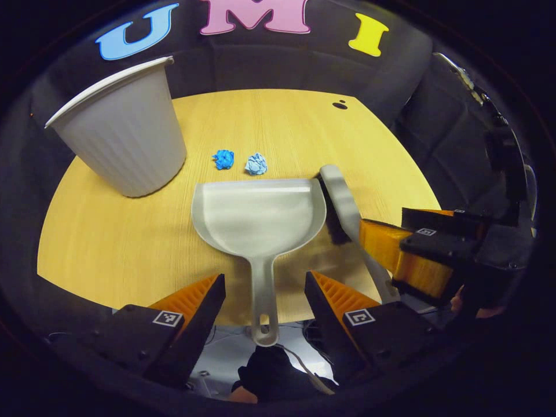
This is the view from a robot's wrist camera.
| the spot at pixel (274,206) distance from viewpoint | 23 centimetres |
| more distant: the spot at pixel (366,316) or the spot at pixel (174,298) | The spot at pixel (174,298) |
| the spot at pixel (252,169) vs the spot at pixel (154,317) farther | The spot at pixel (252,169) |
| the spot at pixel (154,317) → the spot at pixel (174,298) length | 3 centimetres |
